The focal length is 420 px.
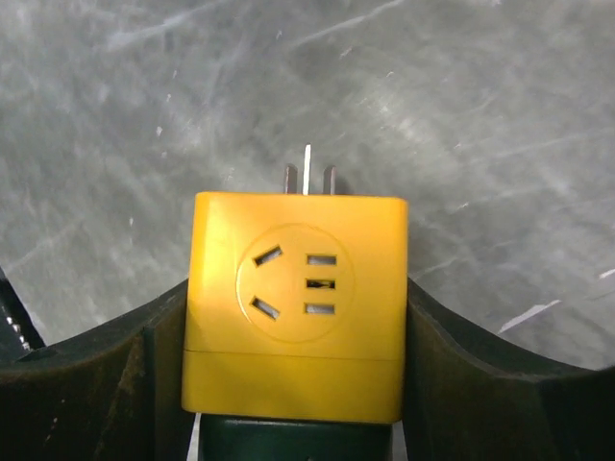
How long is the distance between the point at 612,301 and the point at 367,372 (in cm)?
10.6

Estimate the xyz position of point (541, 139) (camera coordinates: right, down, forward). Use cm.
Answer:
(8.6, -3.3, 15.0)

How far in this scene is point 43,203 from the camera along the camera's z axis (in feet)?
0.69

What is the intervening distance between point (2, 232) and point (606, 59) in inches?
11.09

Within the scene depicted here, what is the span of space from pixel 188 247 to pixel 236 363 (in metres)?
0.09

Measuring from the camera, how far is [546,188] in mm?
151

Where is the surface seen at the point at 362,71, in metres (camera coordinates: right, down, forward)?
(0.022, -0.063, 0.165)

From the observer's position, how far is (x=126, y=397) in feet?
0.26

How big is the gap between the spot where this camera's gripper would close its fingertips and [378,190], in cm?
4.9

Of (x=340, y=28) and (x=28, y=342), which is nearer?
(x=340, y=28)

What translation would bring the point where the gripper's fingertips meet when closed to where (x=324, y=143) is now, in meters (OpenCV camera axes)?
(0.009, -0.054, 0.022)

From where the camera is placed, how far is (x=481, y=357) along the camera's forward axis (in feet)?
0.24

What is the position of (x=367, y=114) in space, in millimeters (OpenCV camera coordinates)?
(24, -46, 166)

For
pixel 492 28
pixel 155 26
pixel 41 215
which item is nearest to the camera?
pixel 492 28

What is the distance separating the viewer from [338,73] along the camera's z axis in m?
0.17

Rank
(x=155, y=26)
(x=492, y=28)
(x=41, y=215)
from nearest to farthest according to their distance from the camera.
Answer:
1. (x=492, y=28)
2. (x=155, y=26)
3. (x=41, y=215)

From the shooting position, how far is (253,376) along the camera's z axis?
107 millimetres

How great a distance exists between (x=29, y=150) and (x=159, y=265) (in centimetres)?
9.1

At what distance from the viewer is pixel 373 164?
0.547ft

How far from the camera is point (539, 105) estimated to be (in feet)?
0.49

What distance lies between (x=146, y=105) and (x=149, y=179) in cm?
3.4

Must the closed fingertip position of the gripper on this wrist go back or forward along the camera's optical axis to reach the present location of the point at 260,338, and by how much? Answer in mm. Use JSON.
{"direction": "back", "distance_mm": 41}

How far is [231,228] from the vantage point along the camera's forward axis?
4.43 inches

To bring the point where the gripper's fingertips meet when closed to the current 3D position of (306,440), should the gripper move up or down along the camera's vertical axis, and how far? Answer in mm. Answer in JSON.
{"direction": "down", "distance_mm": 36}

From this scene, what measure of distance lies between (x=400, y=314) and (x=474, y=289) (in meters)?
0.07

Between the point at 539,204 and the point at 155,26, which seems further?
the point at 155,26

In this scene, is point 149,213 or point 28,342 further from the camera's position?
point 28,342
